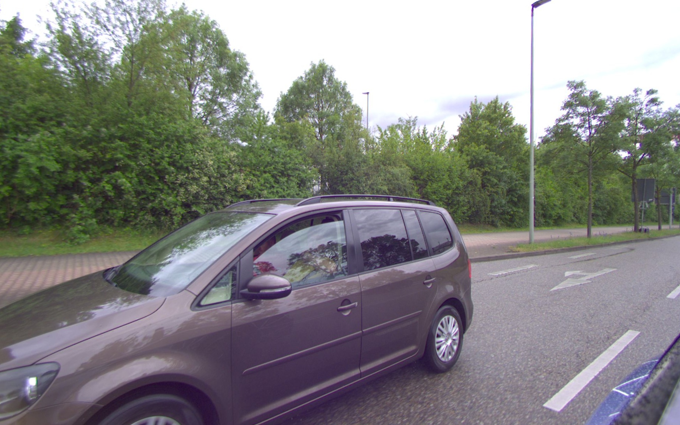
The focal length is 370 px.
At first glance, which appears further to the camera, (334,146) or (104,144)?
(334,146)

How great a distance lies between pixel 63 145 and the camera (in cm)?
1116

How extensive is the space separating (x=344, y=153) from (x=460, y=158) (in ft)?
29.9

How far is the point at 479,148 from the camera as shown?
27.3m

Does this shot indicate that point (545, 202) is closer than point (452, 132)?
No

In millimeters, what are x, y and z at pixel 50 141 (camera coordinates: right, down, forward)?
(-8823, -2063, 10867)

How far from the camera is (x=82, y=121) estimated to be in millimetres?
11700

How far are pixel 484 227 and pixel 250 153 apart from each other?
17688 mm

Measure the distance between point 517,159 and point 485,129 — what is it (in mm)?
3606

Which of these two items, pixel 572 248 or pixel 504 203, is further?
pixel 504 203

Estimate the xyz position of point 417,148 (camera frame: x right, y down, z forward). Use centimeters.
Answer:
(482, -386, 2288)

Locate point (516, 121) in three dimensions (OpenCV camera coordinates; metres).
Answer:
(13.78, -6.85, 28.82)

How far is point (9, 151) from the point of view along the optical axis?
1013 cm

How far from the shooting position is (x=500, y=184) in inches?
1001

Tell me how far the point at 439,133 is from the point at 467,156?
244 centimetres

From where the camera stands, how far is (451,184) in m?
24.2

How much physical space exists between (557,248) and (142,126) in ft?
54.0

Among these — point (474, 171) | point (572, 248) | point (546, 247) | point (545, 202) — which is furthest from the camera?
point (545, 202)

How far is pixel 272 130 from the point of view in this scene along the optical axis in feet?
57.7

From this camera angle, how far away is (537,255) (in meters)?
13.4

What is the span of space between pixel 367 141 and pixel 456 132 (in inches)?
451

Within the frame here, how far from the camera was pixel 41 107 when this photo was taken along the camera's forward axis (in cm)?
1104

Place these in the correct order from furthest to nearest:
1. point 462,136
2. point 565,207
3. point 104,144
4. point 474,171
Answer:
1. point 565,207
2. point 462,136
3. point 474,171
4. point 104,144
